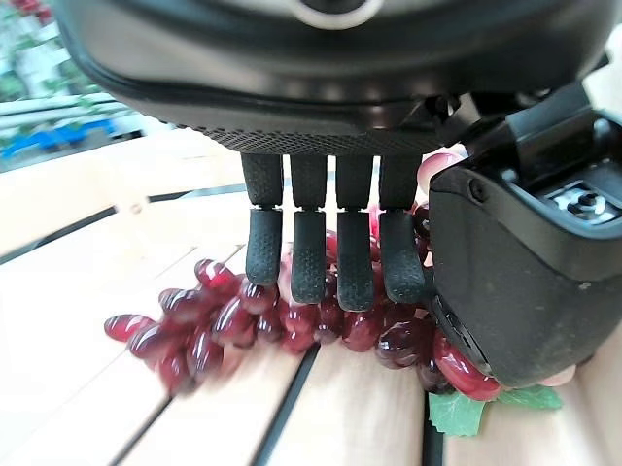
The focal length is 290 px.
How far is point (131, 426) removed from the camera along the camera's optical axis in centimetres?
14.7

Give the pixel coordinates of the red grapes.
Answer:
[204, 325]

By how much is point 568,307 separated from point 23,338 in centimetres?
34.0

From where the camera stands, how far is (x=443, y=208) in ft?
0.27

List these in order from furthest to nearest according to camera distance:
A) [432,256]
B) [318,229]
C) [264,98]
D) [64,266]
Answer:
1. [64,266]
2. [318,229]
3. [432,256]
4. [264,98]

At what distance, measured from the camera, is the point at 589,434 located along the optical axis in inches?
4.67

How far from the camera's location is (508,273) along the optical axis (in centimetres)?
7.1

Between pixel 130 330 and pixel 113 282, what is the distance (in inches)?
6.94

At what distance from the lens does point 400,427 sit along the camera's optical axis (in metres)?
0.13

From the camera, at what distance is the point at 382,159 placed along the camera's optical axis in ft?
0.42

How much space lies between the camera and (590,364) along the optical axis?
13.3 cm

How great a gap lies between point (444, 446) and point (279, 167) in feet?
0.45

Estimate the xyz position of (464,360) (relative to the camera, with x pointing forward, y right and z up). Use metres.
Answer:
(0.119, 0.055, -0.047)

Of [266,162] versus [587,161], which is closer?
[587,161]

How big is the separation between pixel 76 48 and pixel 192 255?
304mm

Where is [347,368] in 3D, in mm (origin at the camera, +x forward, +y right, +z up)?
(162, 11, -68)

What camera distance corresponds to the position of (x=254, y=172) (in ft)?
0.42

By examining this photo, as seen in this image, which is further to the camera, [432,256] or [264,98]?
[432,256]
